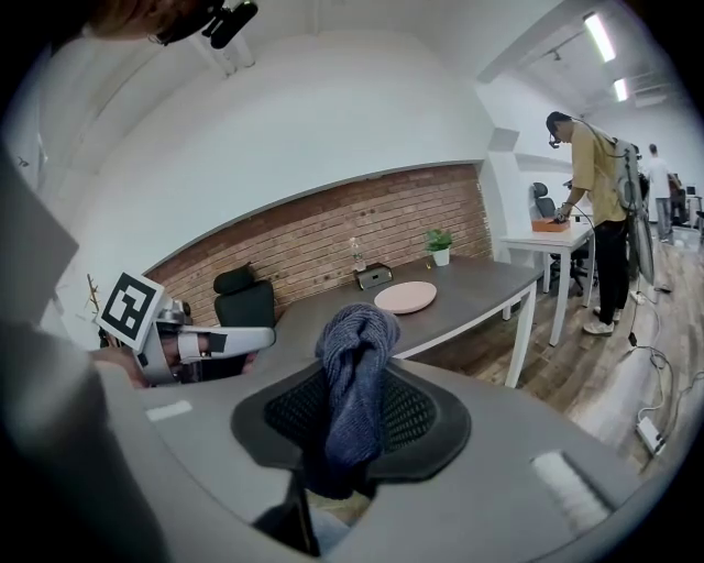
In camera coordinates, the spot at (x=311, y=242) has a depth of 111.7 centimetres.
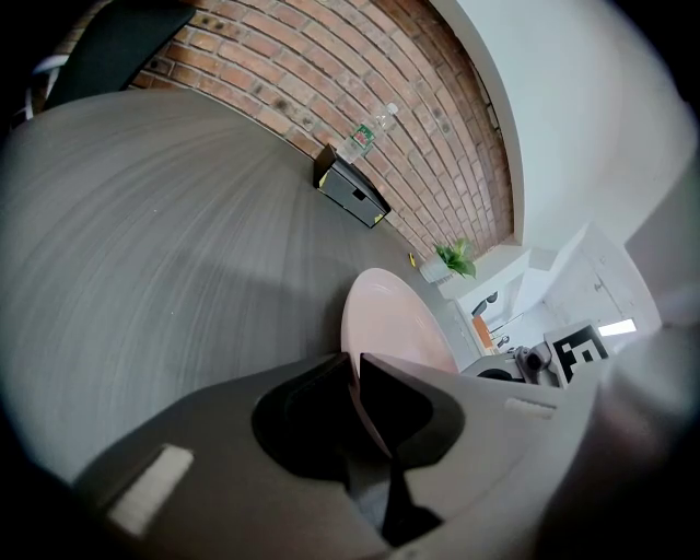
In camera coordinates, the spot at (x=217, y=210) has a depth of 12.9 centimetres.
